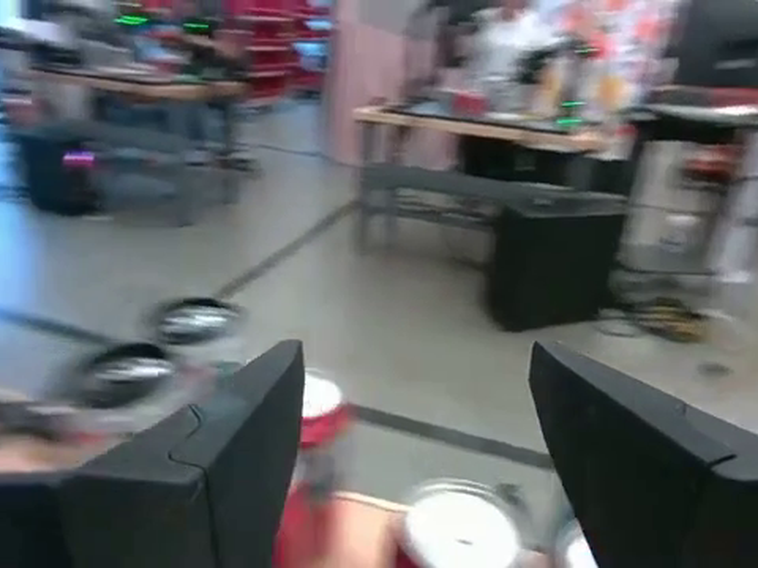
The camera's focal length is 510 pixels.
- In the picture, is moving to the silver-topped can at (198, 324) from the centre a move towards or away from the left edge?
a) towards
b) away from
- a) towards
- If a plate must go to the left of both the silver-topped can at (198, 324) and the silver can at (460, 534) in the image, which one must it go beside, the silver-topped can at (198, 324) or the silver can at (460, 534)?
a) the silver-topped can
b) the silver can
- a) the silver-topped can
